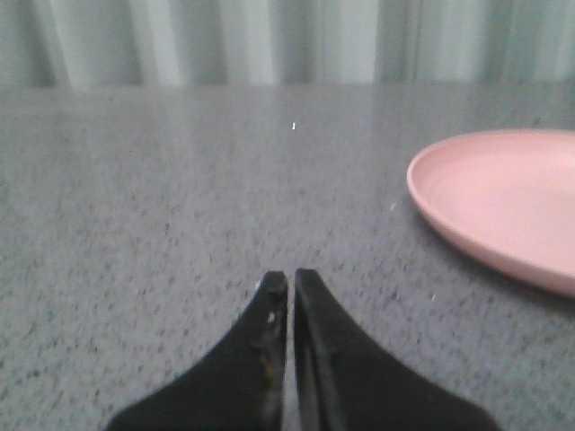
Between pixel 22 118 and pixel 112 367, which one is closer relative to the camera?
pixel 112 367

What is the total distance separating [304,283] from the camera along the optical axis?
4.06 inches

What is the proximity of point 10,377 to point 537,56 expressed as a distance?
0.71m

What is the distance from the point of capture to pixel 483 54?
25.26 inches

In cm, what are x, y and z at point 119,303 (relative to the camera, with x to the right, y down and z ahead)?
(-8.5, 5.4, 22.5)

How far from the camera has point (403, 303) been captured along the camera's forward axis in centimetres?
21.9

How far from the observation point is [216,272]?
24.6 cm

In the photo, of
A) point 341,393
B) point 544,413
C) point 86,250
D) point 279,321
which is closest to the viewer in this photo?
point 341,393

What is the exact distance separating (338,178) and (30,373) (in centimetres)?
24.2

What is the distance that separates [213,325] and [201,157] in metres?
0.22

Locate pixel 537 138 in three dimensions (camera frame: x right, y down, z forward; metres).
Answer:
(0.193, -0.046, 0.345)

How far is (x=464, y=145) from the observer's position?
33.9 cm

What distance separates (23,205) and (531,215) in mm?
351

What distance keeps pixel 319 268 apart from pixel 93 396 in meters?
0.12

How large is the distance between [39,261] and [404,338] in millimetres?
208

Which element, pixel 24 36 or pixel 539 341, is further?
pixel 24 36

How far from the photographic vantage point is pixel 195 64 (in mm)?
677

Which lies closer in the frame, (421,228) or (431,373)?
(431,373)

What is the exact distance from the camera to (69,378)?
0.18 m

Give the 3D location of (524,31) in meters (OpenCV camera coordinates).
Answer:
(0.331, -0.233, 0.627)

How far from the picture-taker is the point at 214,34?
667mm

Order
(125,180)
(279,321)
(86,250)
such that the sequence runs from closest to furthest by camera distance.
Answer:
(279,321) → (86,250) → (125,180)

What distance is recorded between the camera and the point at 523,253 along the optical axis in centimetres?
24.8
